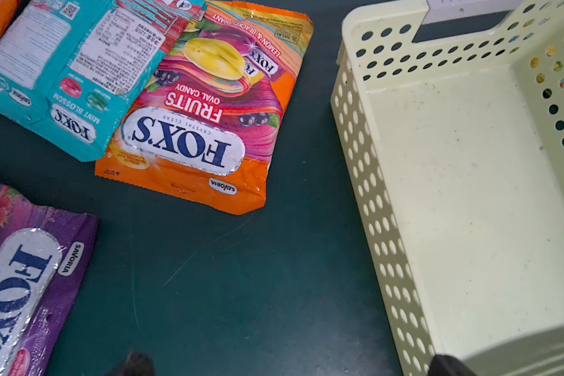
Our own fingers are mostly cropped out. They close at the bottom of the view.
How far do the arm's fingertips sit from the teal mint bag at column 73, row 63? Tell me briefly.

Approximately 26 centimetres.

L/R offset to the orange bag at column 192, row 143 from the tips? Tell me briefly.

8 centimetres to the left, roughly.

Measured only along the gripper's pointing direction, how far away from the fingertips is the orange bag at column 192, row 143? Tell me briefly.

16 centimetres in the pointing direction.

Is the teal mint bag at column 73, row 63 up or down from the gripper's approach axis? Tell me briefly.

You'd move up.

